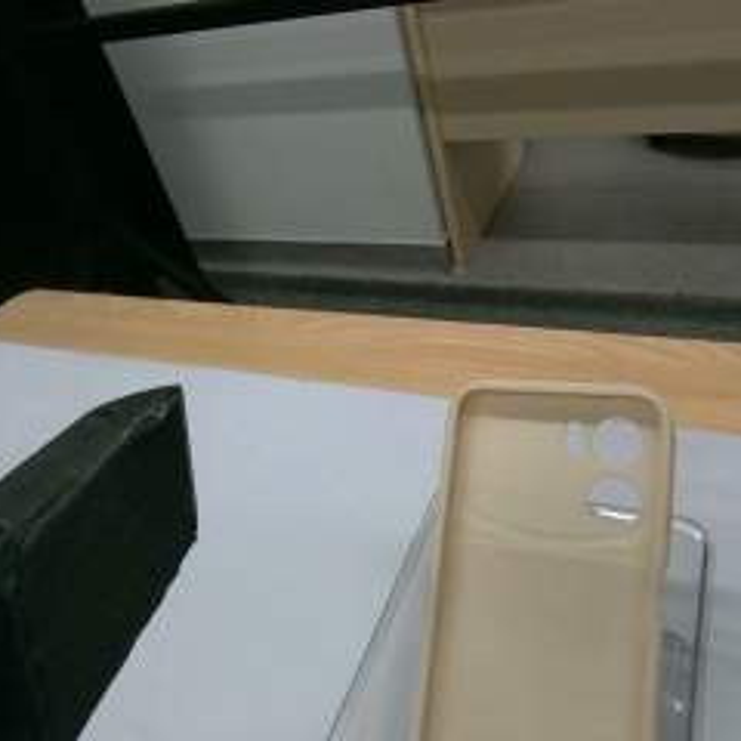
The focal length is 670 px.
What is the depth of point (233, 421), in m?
0.423
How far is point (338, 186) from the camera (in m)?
1.609
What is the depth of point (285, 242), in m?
1.796
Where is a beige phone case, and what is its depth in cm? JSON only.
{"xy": [548, 560], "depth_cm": 23.4}
